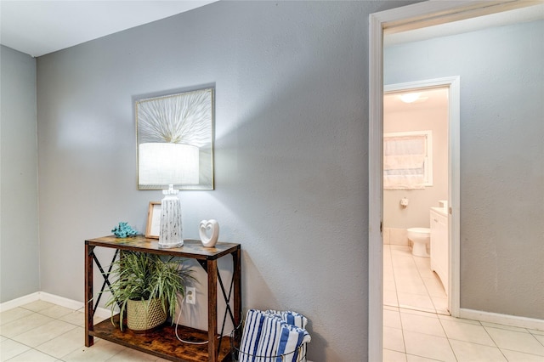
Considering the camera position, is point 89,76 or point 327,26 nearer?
point 327,26

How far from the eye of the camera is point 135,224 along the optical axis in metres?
2.04

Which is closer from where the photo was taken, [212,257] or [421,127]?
[212,257]

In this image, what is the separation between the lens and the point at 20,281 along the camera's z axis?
7.94ft

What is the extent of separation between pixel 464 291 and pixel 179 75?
110 inches

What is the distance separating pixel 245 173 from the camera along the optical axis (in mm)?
1690

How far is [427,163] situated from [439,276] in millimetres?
1961

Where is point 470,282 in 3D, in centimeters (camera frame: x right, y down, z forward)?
(162, 83, 213)

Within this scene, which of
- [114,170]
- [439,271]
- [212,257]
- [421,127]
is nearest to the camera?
[212,257]

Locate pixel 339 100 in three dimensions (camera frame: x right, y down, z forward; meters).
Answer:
(0.38, -0.45, 1.47)

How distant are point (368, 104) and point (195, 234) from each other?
138 cm

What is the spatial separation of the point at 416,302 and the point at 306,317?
57.0 inches

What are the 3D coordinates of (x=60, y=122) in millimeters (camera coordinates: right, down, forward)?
(-1935, -533, 2400)

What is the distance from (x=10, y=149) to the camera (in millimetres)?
2363

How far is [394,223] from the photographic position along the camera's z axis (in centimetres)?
441

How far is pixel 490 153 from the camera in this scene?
82.3 inches

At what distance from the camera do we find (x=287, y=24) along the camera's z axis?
5.17 feet

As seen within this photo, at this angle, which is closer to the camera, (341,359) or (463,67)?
(341,359)

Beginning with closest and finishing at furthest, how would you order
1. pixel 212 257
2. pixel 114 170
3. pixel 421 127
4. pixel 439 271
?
1. pixel 212 257
2. pixel 114 170
3. pixel 439 271
4. pixel 421 127

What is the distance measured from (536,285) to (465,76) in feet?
5.56

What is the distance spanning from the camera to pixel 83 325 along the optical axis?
2.07m

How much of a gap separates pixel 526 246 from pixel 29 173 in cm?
431

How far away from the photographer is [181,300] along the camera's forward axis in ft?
6.12
